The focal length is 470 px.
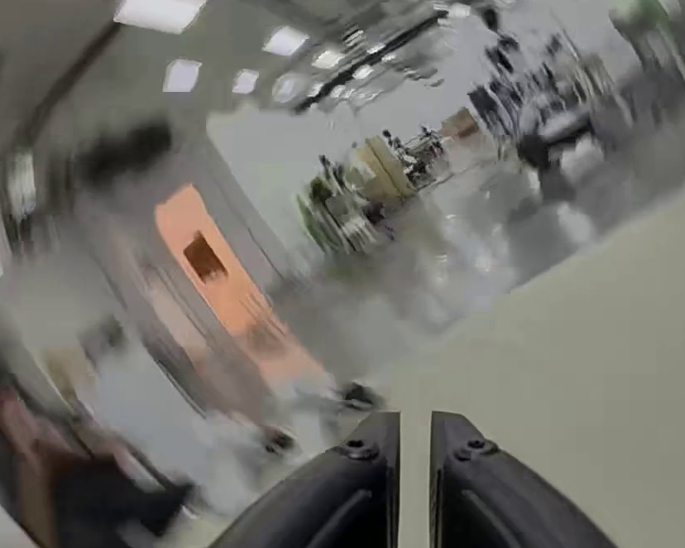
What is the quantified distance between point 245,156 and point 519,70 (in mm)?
4777

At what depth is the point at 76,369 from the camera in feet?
7.15

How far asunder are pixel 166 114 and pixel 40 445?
22.937 ft

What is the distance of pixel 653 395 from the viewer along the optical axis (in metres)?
0.44

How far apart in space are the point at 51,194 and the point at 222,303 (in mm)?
3331

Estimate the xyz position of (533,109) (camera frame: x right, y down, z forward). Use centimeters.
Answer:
(166.5, -144.1, 372.6)

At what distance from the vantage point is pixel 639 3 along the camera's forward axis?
9.098ft

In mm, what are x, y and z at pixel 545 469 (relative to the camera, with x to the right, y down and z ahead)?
(219, 227, 470)

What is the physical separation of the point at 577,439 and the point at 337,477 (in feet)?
1.63

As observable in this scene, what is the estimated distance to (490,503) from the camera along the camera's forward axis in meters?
0.07

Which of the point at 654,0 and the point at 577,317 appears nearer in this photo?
the point at 577,317

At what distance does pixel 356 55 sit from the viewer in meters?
6.50

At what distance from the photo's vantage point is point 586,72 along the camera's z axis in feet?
11.46

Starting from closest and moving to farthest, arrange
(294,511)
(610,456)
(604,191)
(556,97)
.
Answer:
1. (294,511)
2. (610,456)
3. (604,191)
4. (556,97)

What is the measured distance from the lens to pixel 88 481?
4.648ft

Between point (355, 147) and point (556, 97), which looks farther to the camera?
point (355, 147)

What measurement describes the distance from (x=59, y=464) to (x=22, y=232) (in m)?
6.32

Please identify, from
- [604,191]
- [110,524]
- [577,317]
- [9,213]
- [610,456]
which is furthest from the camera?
[9,213]

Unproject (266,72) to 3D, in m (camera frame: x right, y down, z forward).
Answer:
(-1.247, -3.068, 6.801)

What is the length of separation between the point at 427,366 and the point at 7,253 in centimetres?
721.2

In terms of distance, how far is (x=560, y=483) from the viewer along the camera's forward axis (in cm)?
43.7

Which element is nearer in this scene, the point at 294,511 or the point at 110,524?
the point at 294,511

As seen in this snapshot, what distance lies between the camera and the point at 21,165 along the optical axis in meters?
6.11
